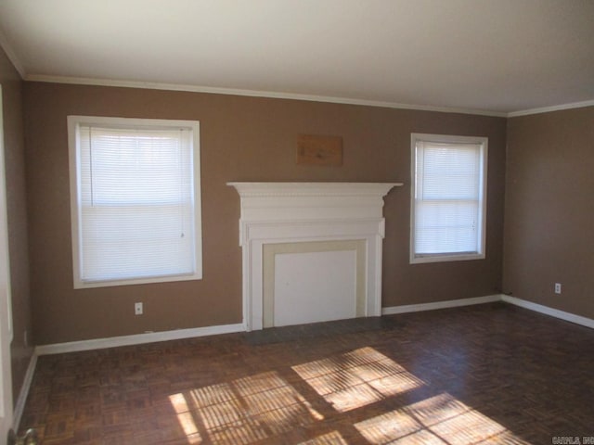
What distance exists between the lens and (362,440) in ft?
8.39

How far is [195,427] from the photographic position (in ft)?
8.88

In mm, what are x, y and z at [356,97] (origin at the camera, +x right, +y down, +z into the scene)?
(608, -1269, 4543)

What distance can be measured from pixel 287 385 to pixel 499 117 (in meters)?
4.13

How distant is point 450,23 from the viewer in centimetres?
245

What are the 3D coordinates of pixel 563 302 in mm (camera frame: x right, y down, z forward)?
(2917, 878, 4887)

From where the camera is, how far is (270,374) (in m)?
3.46

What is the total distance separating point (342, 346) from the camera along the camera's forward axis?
4070 mm

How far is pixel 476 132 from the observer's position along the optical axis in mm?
5301

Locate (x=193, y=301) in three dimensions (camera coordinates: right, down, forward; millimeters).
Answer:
(-976, 748, 4215)

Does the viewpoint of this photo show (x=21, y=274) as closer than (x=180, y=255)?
Yes

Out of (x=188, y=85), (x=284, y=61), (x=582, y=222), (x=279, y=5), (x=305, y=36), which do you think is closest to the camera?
(x=279, y=5)

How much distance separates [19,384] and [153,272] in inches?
55.6

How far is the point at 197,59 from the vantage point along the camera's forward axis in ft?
10.5

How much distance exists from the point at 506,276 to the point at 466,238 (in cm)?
76

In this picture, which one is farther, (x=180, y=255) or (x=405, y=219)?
(x=405, y=219)

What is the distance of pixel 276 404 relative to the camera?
2.98m

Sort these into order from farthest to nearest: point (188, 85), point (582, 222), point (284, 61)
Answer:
1. point (582, 222)
2. point (188, 85)
3. point (284, 61)

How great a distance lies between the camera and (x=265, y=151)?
4363 mm

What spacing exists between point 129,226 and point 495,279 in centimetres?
434

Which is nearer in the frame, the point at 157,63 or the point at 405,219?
the point at 157,63

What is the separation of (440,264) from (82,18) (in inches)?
170

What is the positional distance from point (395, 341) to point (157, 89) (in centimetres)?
316
